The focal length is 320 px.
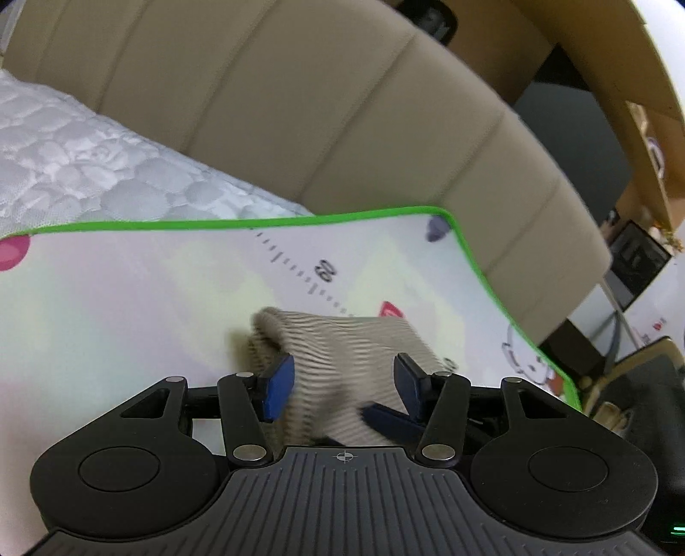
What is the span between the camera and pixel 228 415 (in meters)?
0.076

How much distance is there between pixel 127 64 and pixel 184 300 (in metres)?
0.395

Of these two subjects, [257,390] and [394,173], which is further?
[394,173]

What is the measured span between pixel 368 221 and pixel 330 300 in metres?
0.158

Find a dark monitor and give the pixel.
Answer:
(638, 256)

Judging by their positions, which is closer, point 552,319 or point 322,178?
point 322,178

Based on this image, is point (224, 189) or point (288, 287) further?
point (224, 189)

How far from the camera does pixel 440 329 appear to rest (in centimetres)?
43.3

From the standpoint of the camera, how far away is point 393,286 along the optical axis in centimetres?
43.0

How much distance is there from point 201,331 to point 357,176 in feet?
1.083

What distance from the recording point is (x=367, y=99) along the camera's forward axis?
389mm

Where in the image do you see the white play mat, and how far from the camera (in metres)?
(128, 299), 0.182 metres

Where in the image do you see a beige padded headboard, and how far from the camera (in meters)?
[342,107], 0.392 meters

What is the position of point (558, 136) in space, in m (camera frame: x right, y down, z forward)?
(0.718, -0.496, 0.807)

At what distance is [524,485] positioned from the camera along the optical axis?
0.045 m

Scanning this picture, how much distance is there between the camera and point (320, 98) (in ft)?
1.251

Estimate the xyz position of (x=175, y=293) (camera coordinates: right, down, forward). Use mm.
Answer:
(-123, 6, 213)

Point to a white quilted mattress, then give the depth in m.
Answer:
(86, 162), 0.245 m

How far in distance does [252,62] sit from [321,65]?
3.65 inches

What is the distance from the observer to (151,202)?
27.3 cm

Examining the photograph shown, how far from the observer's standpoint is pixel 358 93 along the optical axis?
38.2 centimetres
